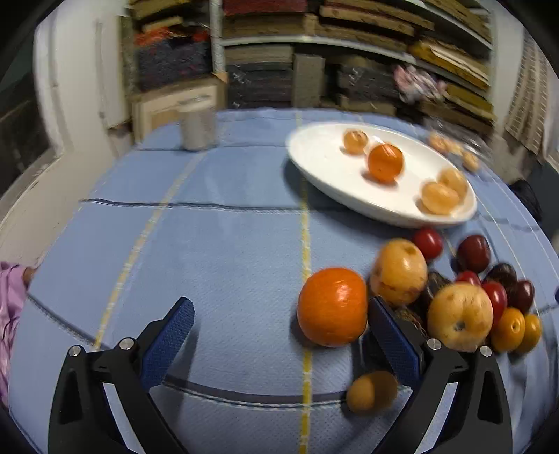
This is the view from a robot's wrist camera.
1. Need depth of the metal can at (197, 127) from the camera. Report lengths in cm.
Estimated at 29.3 centimetres.
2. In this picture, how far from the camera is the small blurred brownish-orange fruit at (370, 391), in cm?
It's 8.1 centimetres away.
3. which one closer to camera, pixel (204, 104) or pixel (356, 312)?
Pixel (356, 312) is nearer the lens.
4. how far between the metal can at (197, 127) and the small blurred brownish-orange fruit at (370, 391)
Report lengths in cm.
Roughly 37.6 centimetres.
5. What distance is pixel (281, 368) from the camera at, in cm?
11.3 centimetres.
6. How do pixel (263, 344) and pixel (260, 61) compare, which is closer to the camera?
Pixel (263, 344).
